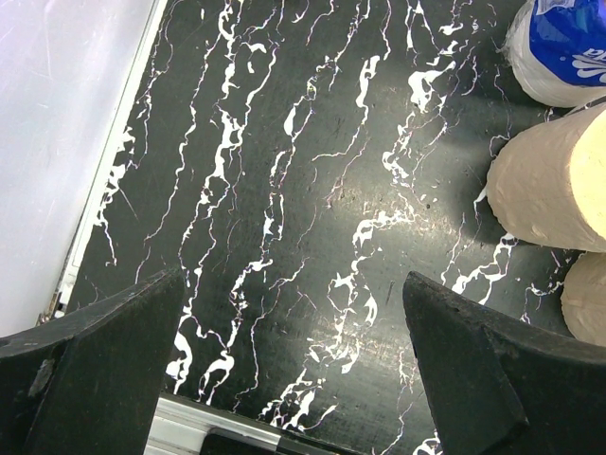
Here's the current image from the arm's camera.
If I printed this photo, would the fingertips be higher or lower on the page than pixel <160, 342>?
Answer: higher
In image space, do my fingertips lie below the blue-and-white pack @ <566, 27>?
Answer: yes
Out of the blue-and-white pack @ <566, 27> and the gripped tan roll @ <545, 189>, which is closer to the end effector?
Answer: gripped tan roll
